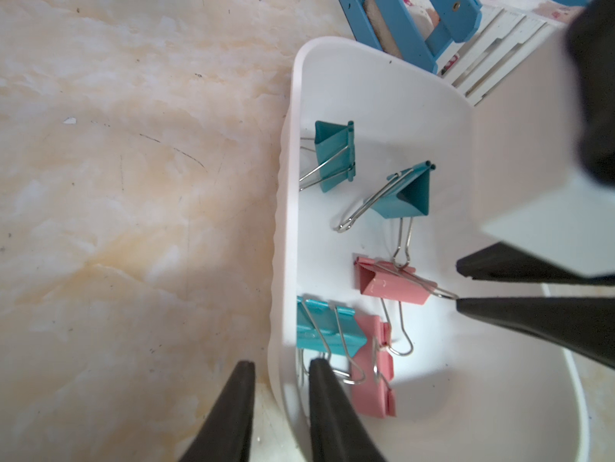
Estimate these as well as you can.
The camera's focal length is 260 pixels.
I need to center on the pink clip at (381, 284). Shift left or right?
right
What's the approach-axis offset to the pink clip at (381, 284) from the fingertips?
7.8 centimetres
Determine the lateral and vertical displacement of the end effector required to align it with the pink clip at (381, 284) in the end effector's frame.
right by 7.1 centimetres, down by 2.3 centimetres
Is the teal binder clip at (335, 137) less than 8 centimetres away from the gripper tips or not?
no
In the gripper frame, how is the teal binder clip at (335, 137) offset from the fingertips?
right by 3.8 centimetres, up by 6.2 centimetres, forward by 11.1 centimetres
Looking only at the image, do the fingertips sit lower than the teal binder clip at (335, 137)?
yes
